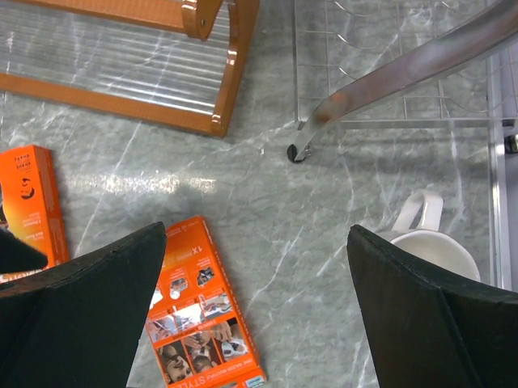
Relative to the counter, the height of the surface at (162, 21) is 0.16 meters.
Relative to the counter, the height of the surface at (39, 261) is 0.11 meters.
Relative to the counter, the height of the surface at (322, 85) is 0.00 meters.
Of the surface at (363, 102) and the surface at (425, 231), the surface at (363, 102) is higher.
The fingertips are 0.22 meters off the counter.
